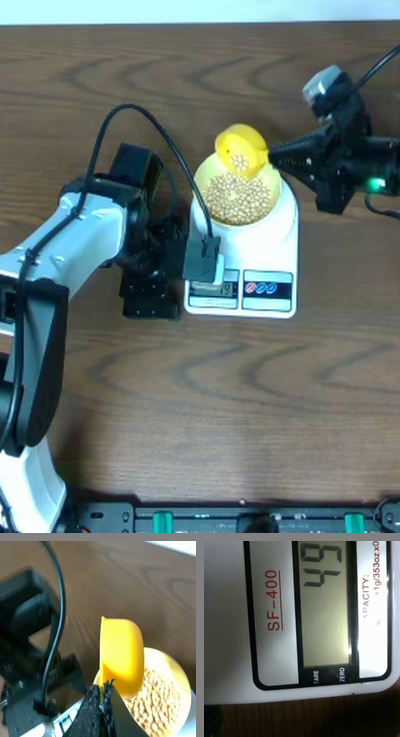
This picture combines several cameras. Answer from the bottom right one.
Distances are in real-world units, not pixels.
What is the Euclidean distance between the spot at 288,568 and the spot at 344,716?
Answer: Best guess: 7.4 cm.
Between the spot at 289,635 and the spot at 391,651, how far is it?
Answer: roughly 4.3 cm
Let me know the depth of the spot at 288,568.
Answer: Looks like 8.0 cm.
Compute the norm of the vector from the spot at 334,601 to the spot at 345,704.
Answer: They're about 5.2 cm apart.
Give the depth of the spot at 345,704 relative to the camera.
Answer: Depth: 10.1 cm.
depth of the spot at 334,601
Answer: I'd estimate 8.1 cm.
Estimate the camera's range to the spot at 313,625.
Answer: 8.2 cm.
